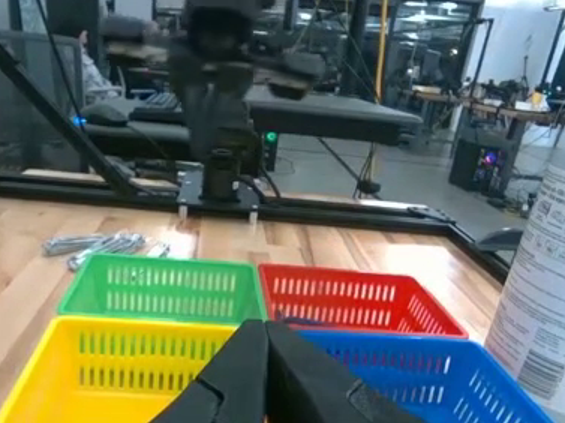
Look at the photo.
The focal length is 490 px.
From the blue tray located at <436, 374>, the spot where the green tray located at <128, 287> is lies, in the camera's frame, 0.246m to the left, 0.059m up and 0.088m forward.
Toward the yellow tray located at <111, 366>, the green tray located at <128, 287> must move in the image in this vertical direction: down.
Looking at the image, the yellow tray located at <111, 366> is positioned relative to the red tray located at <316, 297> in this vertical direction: down.
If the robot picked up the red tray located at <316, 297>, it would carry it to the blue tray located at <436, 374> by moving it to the right in the frame.
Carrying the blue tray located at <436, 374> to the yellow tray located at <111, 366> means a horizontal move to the left in the frame.
